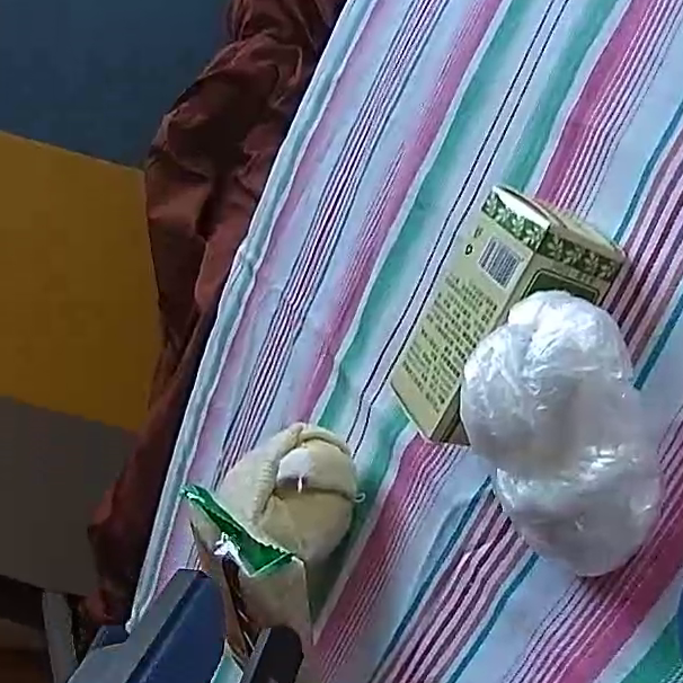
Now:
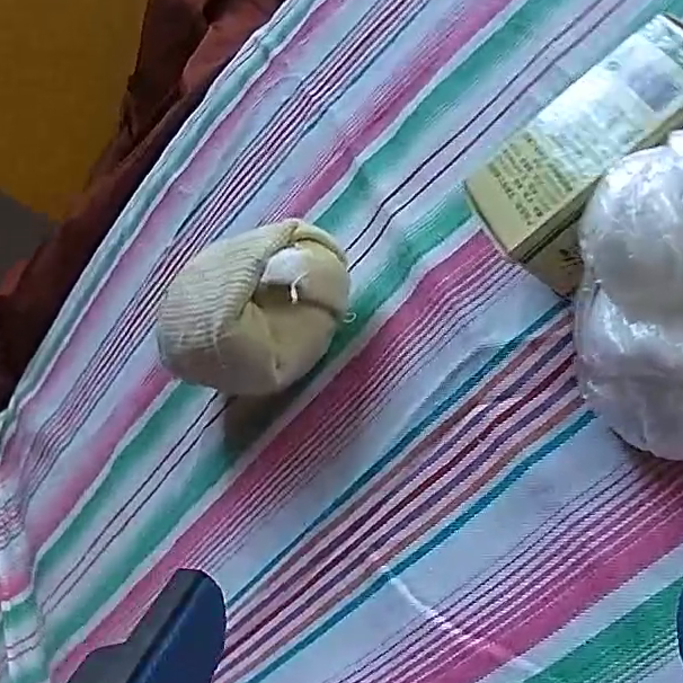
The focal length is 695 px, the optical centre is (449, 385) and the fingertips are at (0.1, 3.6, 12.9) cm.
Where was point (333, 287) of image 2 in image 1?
[339, 474]
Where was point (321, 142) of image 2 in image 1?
[308, 345]
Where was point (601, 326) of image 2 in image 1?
[500, 487]
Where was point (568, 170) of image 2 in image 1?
[454, 356]
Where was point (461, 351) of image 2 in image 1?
[442, 511]
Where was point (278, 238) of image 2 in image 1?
[287, 441]
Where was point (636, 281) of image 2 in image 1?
[505, 450]
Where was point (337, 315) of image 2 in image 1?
[348, 496]
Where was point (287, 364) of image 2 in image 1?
[312, 544]
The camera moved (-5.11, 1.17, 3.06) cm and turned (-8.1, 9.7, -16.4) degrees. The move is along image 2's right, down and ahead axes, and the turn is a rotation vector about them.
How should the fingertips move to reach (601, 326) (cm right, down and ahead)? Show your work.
Same point in image 1: (500, 487)
Lens distortion: small
Corrected for the turn = (500, 487) rotated by (8.1, -9.7, 16.4) degrees = (367, 383)
Disparity in x = 367 - 601 = -234 px
Pixels from centre = 367 - 449 = -82 px
Depth = (focal length * move right - pixels from centre * move ahead) / disparity = (695 * (-5.11) - (-82) * 3.06) / (-234) = (-3551.45 - (-250.92)) / (-234) = -3300.53 / (-234) = 14.1 cm
Right of the camera = (x - centre x) * depth / focal length = (601 - 449) * 14.1 / 695 = 3.1 cm
Down from the camera = (y - centre y) * depth / focal length = (326 - 385) * 14.1 / 695 = -1.2 cm
Offset = (right, down, depth) - fingertips = (3.1, -1.2, 14.1) - (0.1, 3.6, 12.9) = (3.0, -4.8, 1.2) cm
Between the fingers? no
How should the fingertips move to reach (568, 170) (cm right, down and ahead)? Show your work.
Same point in image 1: (454, 356)
Lens distortion: small
Corrected for the turn = (454, 356) rotated by (8.1, -9.7, 16.4) degrees = (358, 242)
Disparity in x = 358 - 568 = -210 px
Pixels from centre = 358 - 449 = -91 px
Depth = (focal length * move right - pixels from centre * move ahead) / disparity = (695 * (-5.11) - (-91) * 3.06) / (-210) = (-3551.45 - (-278.46)) / (-210) = -3272.99 / (-210) = 15.6 cm
Right of the camera ~ 2.8 cm
Down from the camera ~ -5.0 cm
Offset = (right, down, depth) - fingertips = (2.8, -5.0, 15.6) - (0.1, 3.6, 12.9) = (2.7, -8.6, 2.7) cm
Between the fingers? no
